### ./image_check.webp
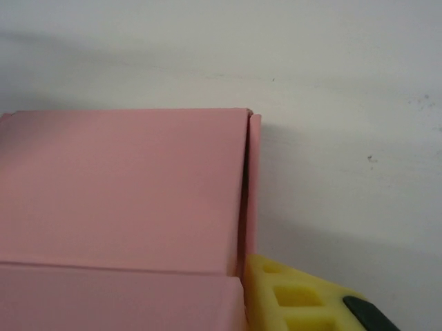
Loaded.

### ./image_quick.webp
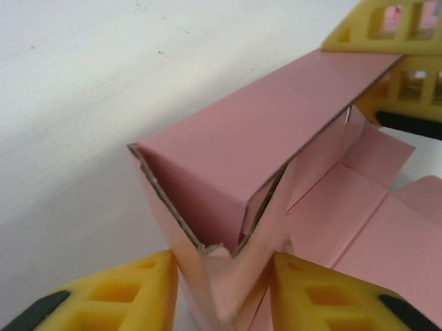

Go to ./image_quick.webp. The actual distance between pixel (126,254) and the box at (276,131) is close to 11 cm.
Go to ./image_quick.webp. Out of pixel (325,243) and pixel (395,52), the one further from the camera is pixel (325,243).
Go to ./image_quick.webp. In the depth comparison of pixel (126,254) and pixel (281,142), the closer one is pixel (281,142).
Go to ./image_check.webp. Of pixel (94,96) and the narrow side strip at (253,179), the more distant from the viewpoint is pixel (94,96).
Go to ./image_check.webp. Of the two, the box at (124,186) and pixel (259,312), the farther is the box at (124,186).
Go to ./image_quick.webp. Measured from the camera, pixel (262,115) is 7 cm away.
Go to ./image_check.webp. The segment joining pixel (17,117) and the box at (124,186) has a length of 14 cm.
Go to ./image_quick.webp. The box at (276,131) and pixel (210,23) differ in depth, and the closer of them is the box at (276,131).
